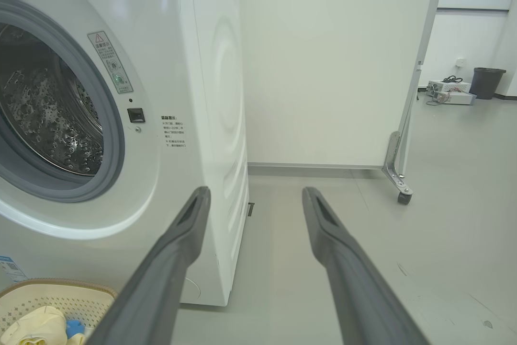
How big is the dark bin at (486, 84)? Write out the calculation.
Actual span: about 28.0 cm
Endpoints: (484, 98), (490, 68)
Span in pixels = sqrt((490 - 484)^2 + (98 - 68)^2) = 31 px
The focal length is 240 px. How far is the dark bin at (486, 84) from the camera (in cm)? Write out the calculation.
Depth = focal length * actual span / span in pixels = 240 * 28.0 / 31 = 216.8 cm
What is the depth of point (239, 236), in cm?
72.0
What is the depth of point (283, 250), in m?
0.74
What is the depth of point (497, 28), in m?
2.22
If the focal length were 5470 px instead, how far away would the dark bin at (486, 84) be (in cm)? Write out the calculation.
Depth = focal length * actual span / span in pixels = 5470 * 28.0 / 31 = 4940.6 cm
